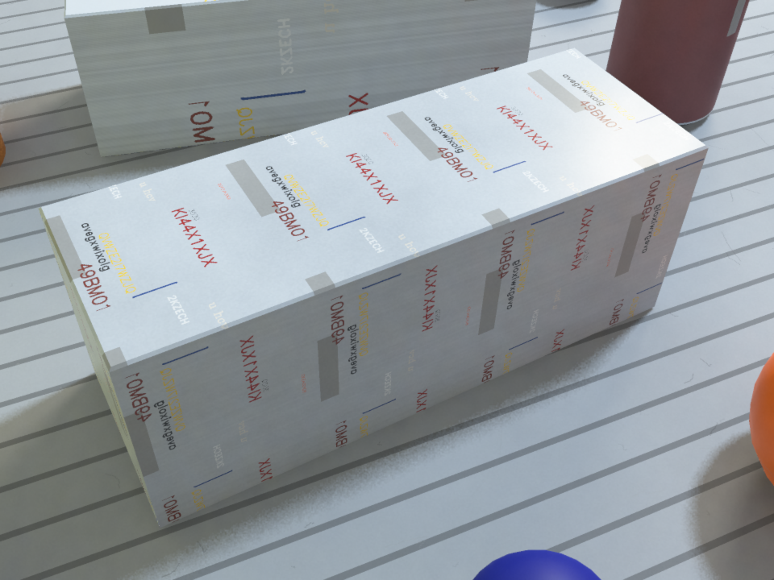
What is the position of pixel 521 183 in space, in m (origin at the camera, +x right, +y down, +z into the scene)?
(0.040, -0.032, 0.259)

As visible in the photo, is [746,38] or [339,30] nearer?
[339,30]

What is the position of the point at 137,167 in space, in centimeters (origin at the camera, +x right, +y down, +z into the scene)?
(-10.9, -5.3, 38.1)

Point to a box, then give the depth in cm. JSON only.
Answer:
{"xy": [367, 267], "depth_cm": 23.3}

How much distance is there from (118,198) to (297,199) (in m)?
0.051

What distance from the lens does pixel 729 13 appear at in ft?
1.203

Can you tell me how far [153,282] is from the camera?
0.227 m

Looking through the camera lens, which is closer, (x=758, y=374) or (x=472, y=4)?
(x=758, y=374)

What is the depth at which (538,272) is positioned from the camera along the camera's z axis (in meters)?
0.272

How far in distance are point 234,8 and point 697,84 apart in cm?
20.4

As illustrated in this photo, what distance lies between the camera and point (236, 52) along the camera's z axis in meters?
0.365

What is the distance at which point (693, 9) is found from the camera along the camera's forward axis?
0.363 meters

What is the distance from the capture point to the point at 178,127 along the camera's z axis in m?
0.383

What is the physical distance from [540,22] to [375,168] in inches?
10.06

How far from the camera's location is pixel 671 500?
26.9 centimetres

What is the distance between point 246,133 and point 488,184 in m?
0.169

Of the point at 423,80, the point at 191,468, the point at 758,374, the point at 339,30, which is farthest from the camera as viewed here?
the point at 423,80

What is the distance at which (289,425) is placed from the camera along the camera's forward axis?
0.846ft
